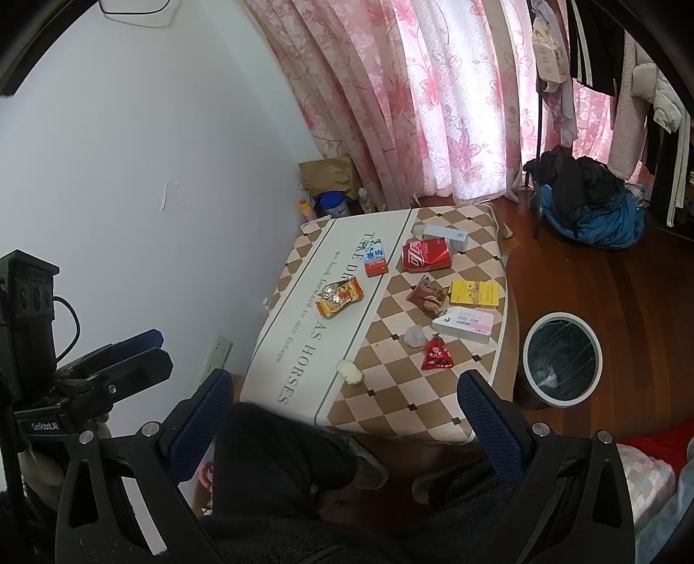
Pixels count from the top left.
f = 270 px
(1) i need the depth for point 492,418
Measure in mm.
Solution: 76 mm.
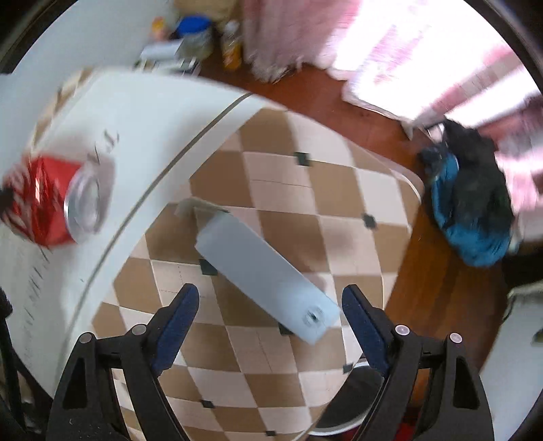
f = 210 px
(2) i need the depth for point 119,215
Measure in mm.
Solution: 177 mm.
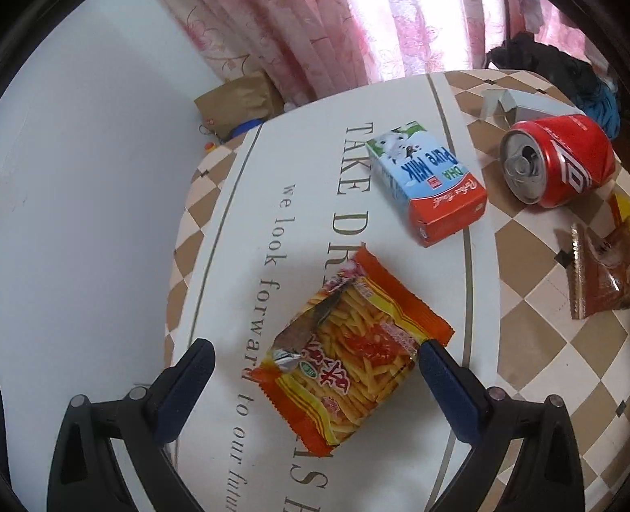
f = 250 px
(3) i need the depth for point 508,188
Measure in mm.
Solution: 144 mm.
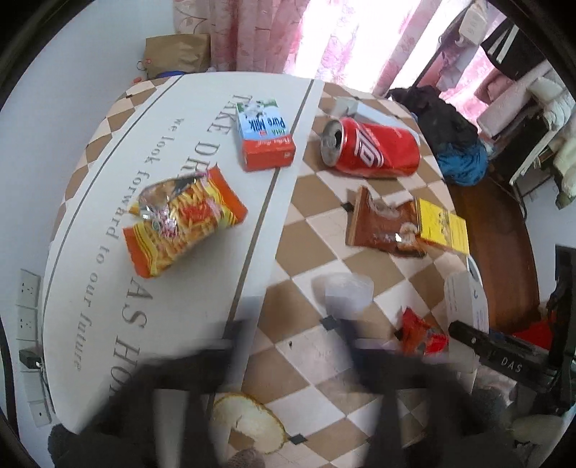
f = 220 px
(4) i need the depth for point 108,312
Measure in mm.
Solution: 145 mm.
